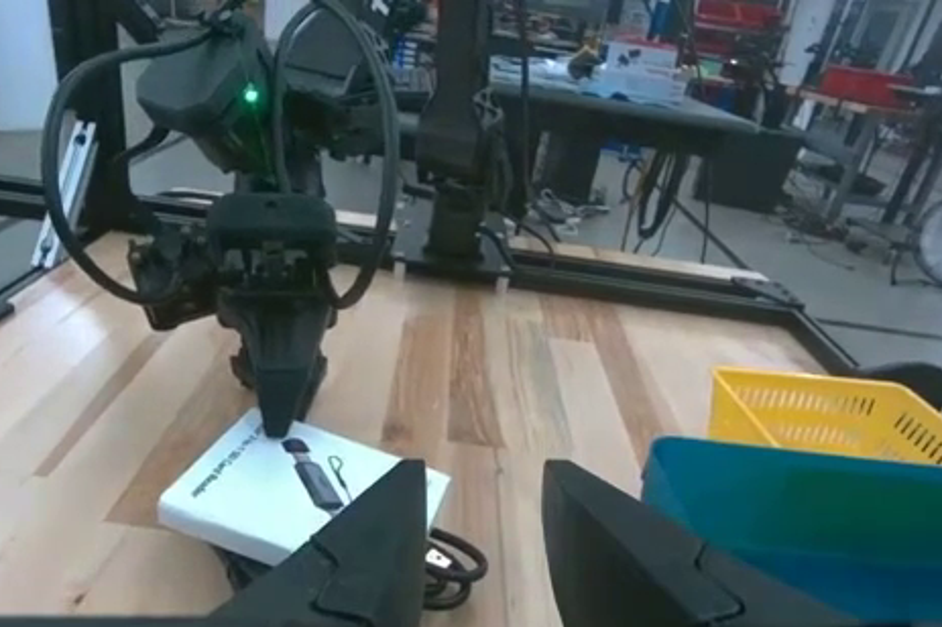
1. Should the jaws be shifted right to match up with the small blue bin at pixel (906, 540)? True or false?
true
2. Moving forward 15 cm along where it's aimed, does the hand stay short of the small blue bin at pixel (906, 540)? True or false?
true
